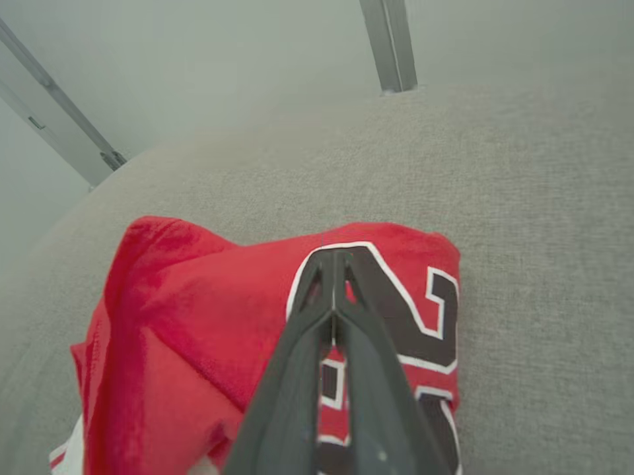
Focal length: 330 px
Out of point column 81, row 177 and point column 514, row 155, the one further from the camera is point column 81, row 177.
